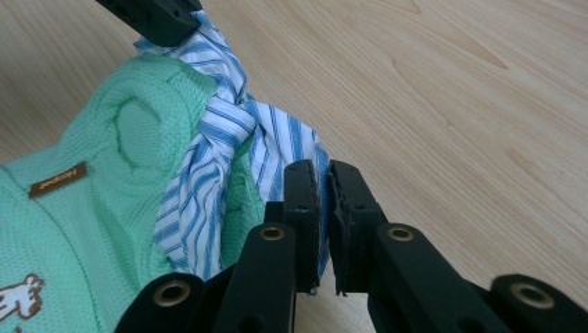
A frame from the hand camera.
Input: In three-dimensional space, how far apart are the point at (290, 136) and the point at (162, 182)?
Output: The distance from the point at (290, 136) to the point at (162, 182) is 7.6 centimeters.
Input: Is the point at (144, 243) out past 6.3 centimeters from the camera? (Y/N)
Output: Y
Input: Please tell me whether the point at (533, 67) or the point at (162, 182) is farther from the camera.
Output: Between the point at (533, 67) and the point at (162, 182), the more distant from the lens is the point at (533, 67).
Input: Which is farther away in this picture, the point at (63, 43) or the point at (290, 136)?
Output: Checking the point at (63, 43) against the point at (290, 136), the farther from the camera turns out to be the point at (63, 43).
Input: Is the point at (570, 53) out past 42 centimeters from the camera? (Y/N)
Output: N
Input: distance from camera to the point at (76, 308)?
Output: Relative to the camera, the point at (76, 308) sits at a depth of 12.8 centimeters.
